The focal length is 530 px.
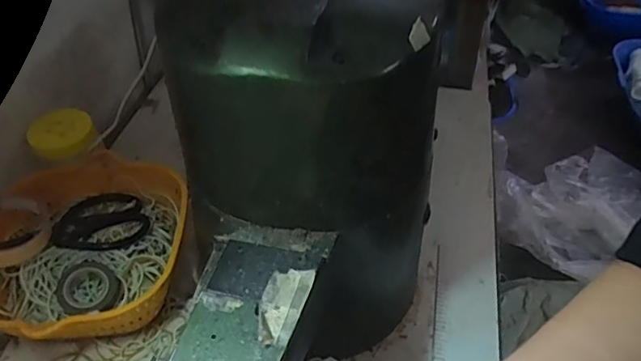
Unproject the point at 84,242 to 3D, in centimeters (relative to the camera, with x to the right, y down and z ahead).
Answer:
(-23.5, 6.2, 52.6)

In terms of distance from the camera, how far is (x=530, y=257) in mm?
1440

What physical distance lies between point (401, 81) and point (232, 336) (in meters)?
0.189

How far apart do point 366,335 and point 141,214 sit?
0.271 m

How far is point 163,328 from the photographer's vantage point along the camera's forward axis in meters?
0.528

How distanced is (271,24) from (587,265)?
1352 mm

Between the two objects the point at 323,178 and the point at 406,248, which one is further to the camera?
the point at 406,248

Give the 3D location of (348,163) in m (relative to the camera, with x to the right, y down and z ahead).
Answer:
(0.018, -0.011, 0.348)

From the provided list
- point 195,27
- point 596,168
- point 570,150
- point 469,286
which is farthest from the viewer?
point 570,150

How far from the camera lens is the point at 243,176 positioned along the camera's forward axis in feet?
1.230

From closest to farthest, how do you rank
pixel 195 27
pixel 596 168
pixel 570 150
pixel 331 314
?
1. pixel 195 27
2. pixel 331 314
3. pixel 596 168
4. pixel 570 150

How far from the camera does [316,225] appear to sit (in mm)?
383

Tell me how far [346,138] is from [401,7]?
10.6 cm

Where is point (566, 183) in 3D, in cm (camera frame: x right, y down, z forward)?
(73.3, 0.8, 157.3)

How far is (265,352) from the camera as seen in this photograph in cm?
32.1

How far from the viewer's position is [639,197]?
1509mm

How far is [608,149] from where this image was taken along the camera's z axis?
5.380 feet

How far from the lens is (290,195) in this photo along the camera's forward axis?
0.369 m

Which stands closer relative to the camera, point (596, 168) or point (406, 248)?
point (406, 248)

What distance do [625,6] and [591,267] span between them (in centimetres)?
99.4

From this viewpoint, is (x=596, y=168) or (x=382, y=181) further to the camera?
(x=596, y=168)

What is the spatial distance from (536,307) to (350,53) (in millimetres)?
1204

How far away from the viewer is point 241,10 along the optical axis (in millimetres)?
331
